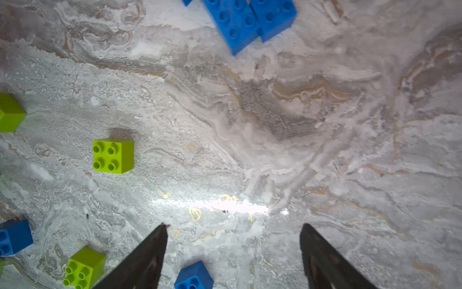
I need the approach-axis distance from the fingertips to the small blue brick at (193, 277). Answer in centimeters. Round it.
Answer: Approximately 4cm.
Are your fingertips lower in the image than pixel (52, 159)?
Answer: Yes.
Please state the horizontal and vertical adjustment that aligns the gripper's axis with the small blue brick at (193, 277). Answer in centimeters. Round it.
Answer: Left 4cm and down 12cm.
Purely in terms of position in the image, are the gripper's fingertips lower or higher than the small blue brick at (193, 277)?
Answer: Higher.
